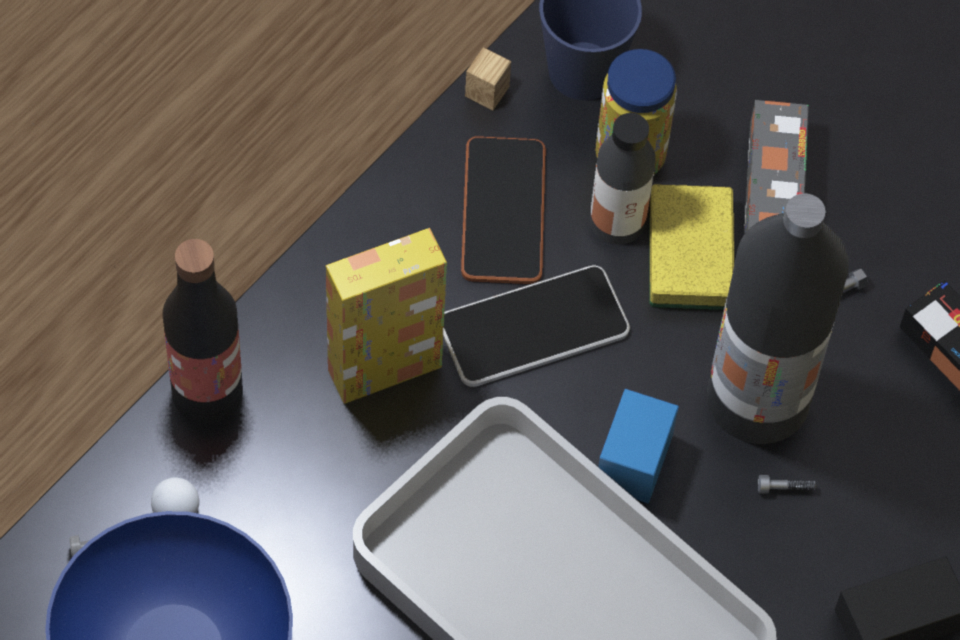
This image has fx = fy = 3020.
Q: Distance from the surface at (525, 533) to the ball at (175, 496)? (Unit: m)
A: 0.29
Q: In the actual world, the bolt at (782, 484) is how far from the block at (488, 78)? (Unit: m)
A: 0.45
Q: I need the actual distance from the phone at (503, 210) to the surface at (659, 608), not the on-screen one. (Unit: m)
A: 0.39
